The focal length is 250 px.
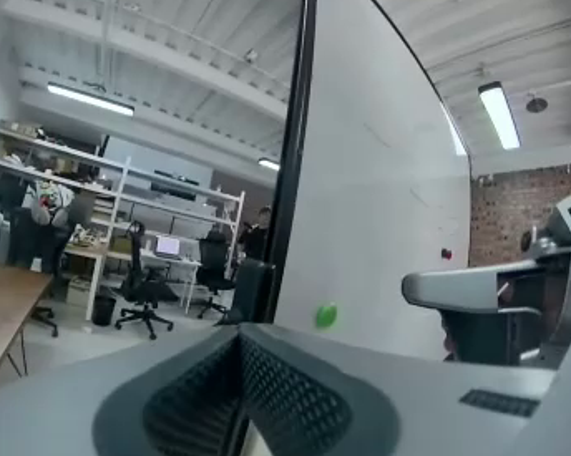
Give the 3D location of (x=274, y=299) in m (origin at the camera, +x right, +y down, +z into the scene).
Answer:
(-0.010, 0.072, 0.250)

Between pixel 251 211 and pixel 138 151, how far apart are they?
8.254 ft

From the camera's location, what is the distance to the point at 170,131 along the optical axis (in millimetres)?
3950

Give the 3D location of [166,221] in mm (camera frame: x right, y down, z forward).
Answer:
(-2323, -97, 4571)

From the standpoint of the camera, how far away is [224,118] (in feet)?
12.443

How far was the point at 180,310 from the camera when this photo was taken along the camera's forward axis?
11.223 ft

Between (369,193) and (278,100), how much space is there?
3.195 meters

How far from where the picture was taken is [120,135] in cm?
351.0

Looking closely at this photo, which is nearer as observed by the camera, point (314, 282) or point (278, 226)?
point (278, 226)

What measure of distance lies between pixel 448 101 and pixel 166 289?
4.000 metres

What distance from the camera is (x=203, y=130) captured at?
13.600 feet

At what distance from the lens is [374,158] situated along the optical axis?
39.5 centimetres

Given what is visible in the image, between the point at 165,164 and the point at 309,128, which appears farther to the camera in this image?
the point at 165,164

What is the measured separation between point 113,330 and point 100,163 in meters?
2.510

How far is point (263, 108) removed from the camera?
9.822 ft

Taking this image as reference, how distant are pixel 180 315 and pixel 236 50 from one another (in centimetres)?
345.7

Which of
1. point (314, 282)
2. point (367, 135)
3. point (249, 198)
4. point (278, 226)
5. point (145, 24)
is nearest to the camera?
point (278, 226)

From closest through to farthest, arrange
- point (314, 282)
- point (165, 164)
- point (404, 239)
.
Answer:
point (314, 282) → point (404, 239) → point (165, 164)

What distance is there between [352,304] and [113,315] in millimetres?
3116

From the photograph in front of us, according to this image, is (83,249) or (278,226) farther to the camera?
(83,249)

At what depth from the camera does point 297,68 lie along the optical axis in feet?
0.885

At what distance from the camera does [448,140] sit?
32.87 inches

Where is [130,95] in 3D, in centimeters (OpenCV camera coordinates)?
(-243.5, -212.0, 315.8)
